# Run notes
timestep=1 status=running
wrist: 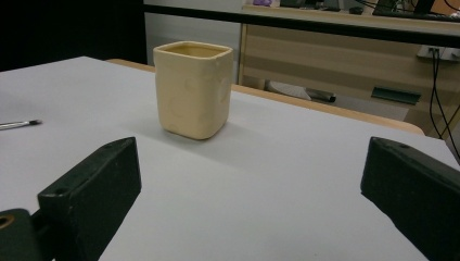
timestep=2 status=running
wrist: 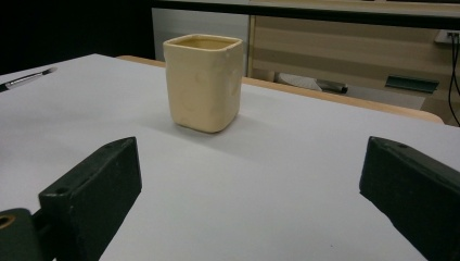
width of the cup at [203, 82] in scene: 9.7cm.
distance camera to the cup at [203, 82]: 26.8cm.
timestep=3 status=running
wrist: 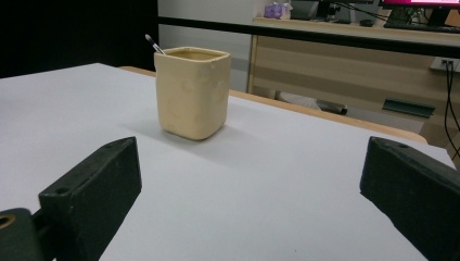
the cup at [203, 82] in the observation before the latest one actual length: 13.6cm.
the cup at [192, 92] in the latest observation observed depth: 28.4cm.
